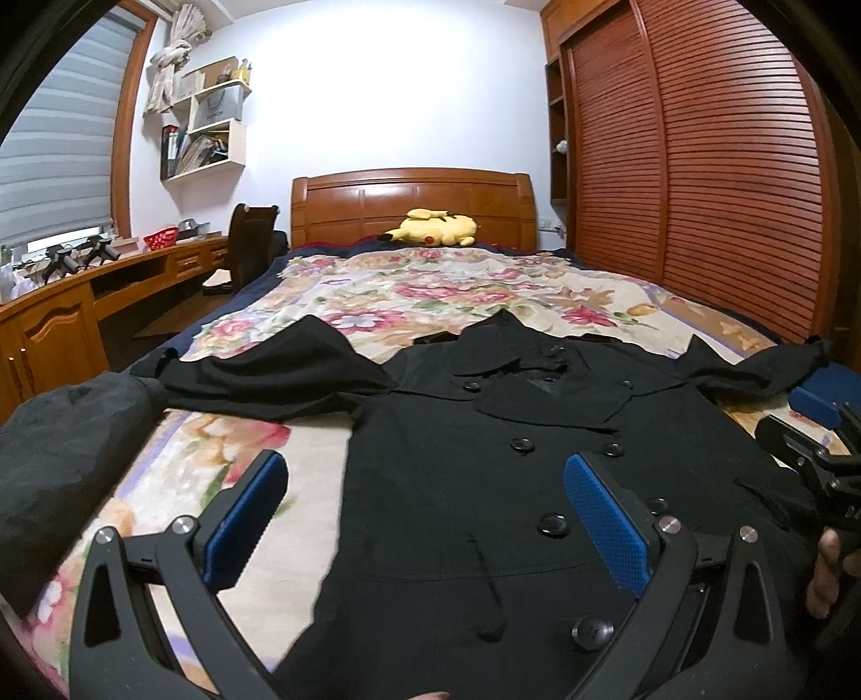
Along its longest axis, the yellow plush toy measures 0.39 meters.
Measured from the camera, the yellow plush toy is 1.62 meters away.
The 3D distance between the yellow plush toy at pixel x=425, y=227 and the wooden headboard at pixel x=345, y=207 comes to 0.52 meters.
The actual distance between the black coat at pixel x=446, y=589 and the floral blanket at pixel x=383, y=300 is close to 0.79 meters.
